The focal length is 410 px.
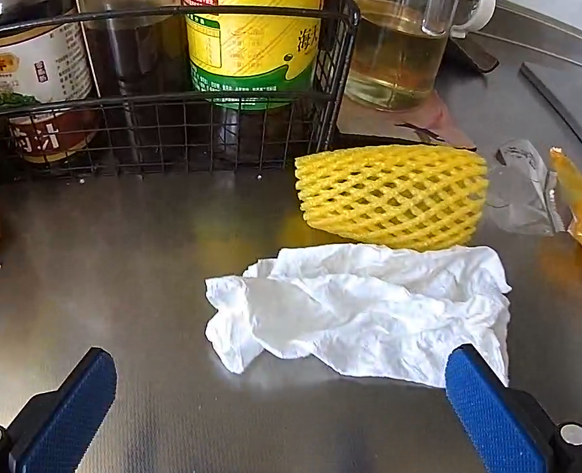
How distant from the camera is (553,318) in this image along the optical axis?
7.45 inches

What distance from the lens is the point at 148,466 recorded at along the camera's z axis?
12.5 centimetres

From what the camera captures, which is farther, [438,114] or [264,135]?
[438,114]

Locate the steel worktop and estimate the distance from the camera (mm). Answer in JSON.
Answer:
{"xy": [164, 234], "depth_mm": 190}

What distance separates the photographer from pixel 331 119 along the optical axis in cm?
19.7

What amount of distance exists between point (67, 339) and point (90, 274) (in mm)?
33

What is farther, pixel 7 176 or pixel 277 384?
pixel 7 176

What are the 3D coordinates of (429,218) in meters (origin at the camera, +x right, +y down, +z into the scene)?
(0.060, -0.008, 0.169)

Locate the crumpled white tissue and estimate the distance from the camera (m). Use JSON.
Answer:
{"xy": [363, 313], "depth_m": 0.156}

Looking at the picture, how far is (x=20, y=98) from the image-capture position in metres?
0.154

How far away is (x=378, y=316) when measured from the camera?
158mm

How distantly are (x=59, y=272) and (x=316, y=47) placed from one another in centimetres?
16.4

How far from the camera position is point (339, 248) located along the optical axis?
160mm

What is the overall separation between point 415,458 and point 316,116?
0.544ft

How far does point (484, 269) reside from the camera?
17.2 centimetres

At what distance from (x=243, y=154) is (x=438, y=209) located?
106 millimetres

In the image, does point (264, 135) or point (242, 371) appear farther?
point (264, 135)

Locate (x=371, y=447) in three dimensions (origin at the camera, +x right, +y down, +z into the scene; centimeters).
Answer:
(3.2, 8.2, 14.1)

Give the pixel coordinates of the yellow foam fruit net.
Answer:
(392,197)

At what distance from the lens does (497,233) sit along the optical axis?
0.221 meters
